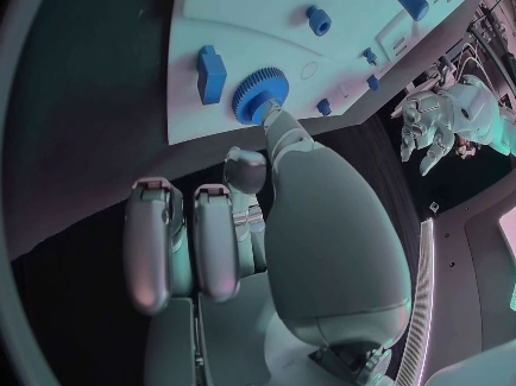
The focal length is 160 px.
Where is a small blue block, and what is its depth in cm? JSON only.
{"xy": [213, 71], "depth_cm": 7.6}
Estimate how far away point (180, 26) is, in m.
0.064
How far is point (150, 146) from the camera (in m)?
0.128
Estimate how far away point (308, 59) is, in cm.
14.5
